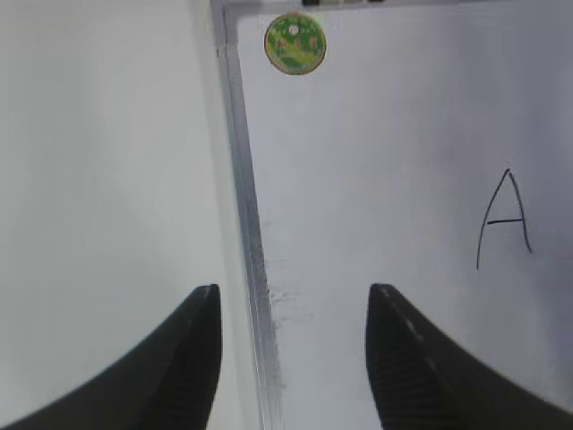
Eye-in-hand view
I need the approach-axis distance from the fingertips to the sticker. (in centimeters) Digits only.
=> 30.9
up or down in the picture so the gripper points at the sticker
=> up
